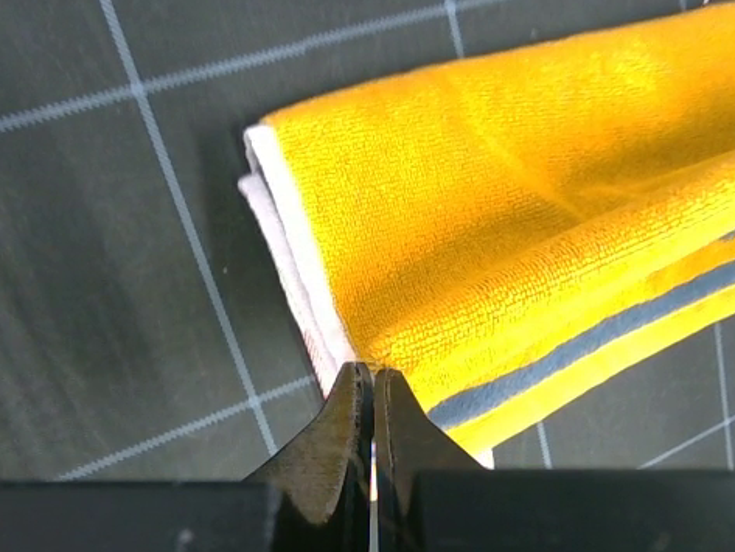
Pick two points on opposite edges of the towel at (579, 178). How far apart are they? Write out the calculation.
Physical size ~ 13.5 cm
Edge pixels: (543, 43), (629, 365)
Size in pixels = sqrt((629 - 543)**2 + (365 - 43)**2) = 333 px
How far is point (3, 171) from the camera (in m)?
0.17
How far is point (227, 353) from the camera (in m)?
0.21
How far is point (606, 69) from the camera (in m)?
0.22
